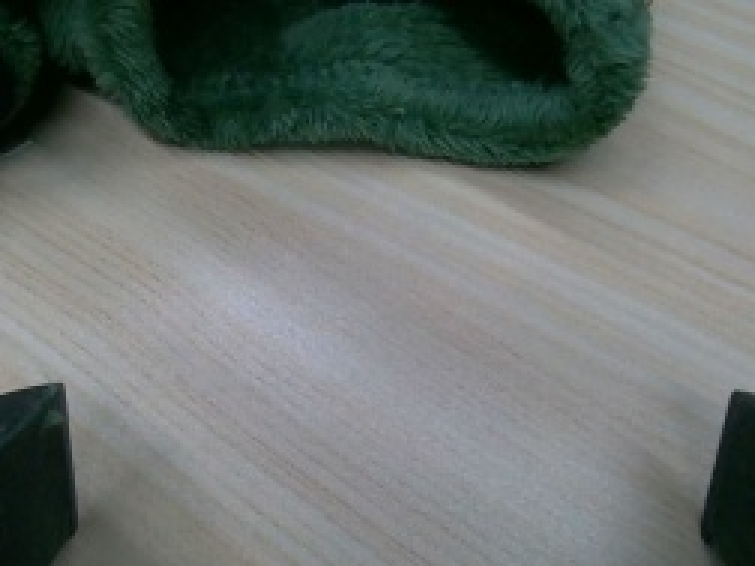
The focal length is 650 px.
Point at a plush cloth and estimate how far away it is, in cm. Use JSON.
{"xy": [474, 82], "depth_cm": 13.1}
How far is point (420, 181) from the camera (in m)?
0.13
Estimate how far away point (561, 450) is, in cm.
10.4
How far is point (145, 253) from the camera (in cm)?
12.1
